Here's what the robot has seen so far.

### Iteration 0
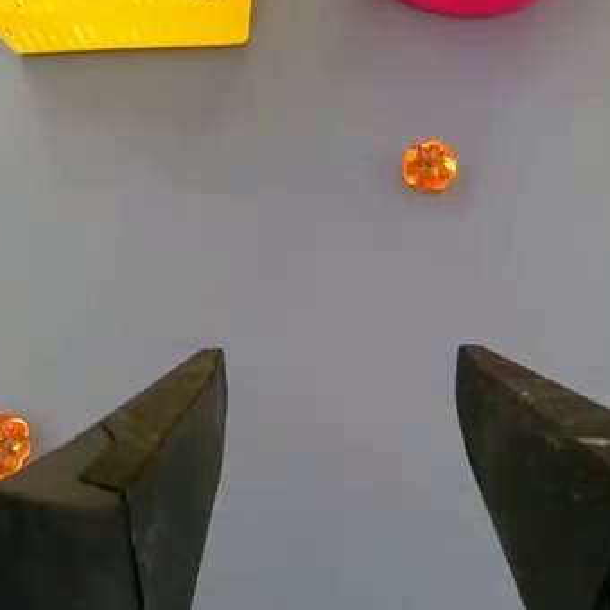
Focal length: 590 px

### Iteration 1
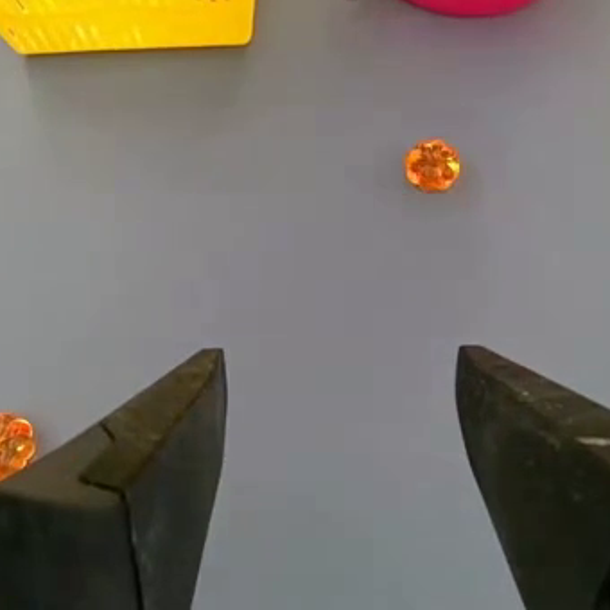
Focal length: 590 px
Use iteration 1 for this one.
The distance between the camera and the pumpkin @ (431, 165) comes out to 25 centimeters.
